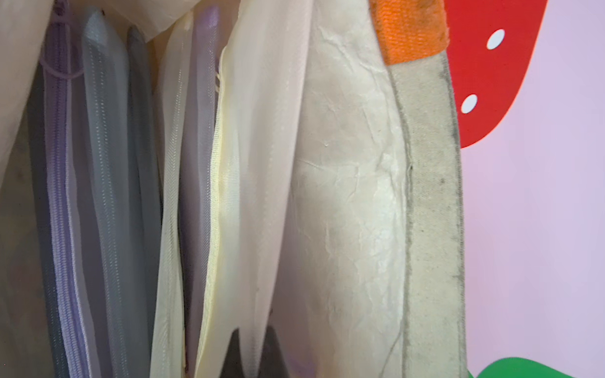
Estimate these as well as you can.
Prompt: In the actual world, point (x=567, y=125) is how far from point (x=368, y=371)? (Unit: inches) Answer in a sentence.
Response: The distance is about 8.3 in.

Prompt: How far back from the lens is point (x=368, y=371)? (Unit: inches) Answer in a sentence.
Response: The camera is 8.1 in from point (x=368, y=371).

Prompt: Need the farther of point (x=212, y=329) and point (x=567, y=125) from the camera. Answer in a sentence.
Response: The more distant is point (x=567, y=125).

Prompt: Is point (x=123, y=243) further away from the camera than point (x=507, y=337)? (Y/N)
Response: N

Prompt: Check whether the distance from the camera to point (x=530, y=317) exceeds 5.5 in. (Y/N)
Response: Y

